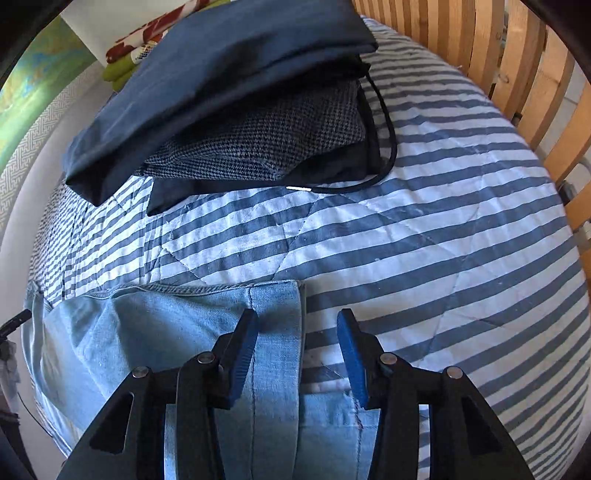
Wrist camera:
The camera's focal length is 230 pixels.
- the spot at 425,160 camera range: 13.6 cm
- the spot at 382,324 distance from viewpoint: 11.4 cm
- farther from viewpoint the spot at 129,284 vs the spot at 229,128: The spot at 129,284
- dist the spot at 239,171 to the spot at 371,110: 12.7 cm
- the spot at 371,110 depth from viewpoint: 16.1 cm
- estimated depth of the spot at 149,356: 13.9 cm
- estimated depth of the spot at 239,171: 13.3 cm
